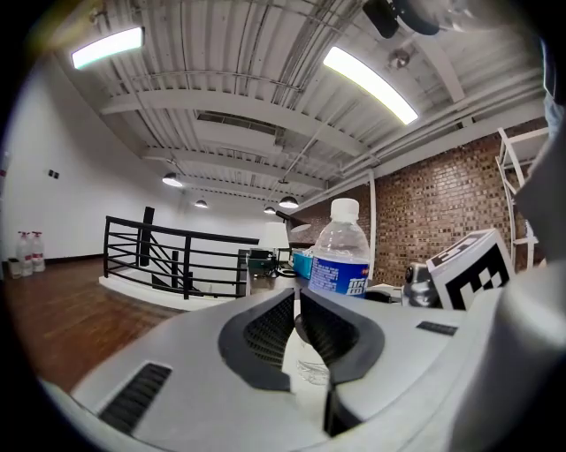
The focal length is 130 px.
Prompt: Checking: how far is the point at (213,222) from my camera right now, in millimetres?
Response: Somewhere near 4545 mm.

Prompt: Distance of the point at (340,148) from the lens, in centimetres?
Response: That's 207.0 cm.

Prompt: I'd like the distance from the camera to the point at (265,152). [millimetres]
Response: 2394 mm or so.

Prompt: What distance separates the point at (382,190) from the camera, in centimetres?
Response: Approximately 215.1 cm.

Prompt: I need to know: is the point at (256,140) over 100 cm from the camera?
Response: Yes

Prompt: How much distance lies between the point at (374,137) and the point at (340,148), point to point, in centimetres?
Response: They're about 68.7 cm apart.

